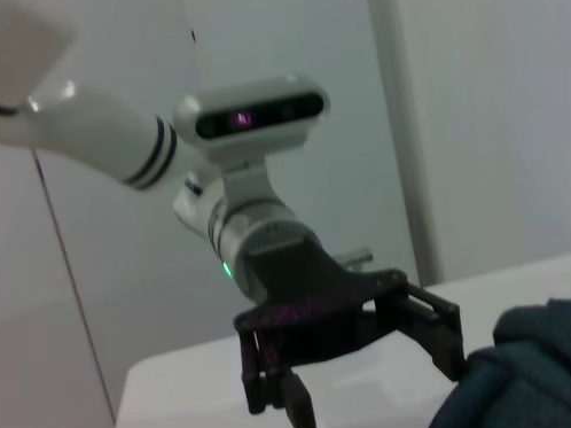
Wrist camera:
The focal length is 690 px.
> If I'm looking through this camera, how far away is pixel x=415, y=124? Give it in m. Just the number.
1.23
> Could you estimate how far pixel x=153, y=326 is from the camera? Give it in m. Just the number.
1.32
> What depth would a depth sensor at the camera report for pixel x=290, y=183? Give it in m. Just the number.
1.23
